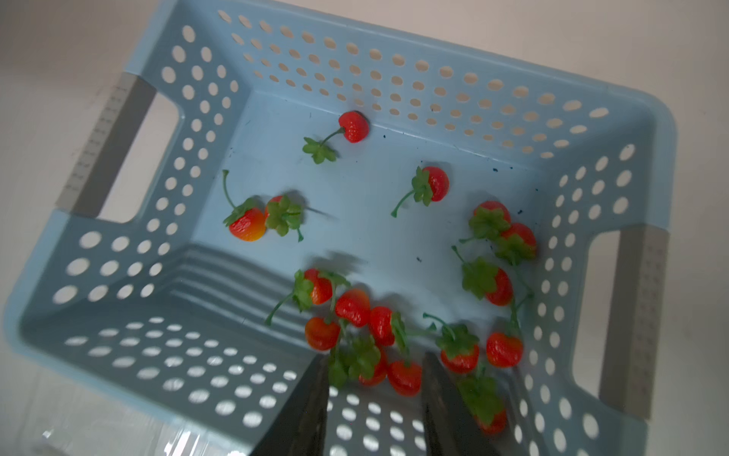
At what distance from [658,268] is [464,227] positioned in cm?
10.4

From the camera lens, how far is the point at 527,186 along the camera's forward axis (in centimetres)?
20.5

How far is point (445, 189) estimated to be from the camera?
0.658 feet

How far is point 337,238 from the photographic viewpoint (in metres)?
0.21

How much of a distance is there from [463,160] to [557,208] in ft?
0.25

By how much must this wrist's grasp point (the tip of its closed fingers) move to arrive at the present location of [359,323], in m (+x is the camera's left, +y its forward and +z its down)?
(0.006, 0.090, 0.015)

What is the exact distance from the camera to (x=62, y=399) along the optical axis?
0.649 feet

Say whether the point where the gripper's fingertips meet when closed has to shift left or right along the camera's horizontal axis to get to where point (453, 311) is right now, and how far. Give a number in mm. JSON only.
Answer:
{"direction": "right", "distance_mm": 65}

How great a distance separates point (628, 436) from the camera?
10.7 centimetres

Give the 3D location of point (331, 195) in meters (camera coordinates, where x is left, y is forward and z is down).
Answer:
(0.029, 0.216, -0.023)

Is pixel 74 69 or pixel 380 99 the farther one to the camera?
pixel 74 69

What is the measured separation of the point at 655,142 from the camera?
0.424 feet

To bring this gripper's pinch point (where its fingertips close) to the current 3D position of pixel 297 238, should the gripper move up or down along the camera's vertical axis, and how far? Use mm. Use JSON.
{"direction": "up", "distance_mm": 41}

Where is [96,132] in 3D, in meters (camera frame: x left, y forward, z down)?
(0.152, 0.144, -0.049)

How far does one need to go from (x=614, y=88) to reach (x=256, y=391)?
0.829 ft

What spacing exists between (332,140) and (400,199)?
0.08 metres

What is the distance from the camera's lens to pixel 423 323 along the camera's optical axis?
0.627 feet

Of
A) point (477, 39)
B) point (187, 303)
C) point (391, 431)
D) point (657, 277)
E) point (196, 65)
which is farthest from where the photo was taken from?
point (477, 39)

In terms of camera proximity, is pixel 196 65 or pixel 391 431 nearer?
pixel 391 431

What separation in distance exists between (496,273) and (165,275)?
25.0 cm

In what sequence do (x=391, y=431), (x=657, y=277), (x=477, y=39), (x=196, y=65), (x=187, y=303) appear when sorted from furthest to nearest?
(x=477, y=39) > (x=187, y=303) > (x=196, y=65) > (x=391, y=431) > (x=657, y=277)

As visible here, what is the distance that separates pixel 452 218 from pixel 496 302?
0.213 feet

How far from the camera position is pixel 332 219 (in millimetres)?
212

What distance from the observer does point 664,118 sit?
0.13m

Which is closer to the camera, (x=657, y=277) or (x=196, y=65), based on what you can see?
(x=657, y=277)

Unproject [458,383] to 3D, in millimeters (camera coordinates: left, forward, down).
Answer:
(-62, 172, 99)

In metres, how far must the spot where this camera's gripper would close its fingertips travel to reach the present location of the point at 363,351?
0.09
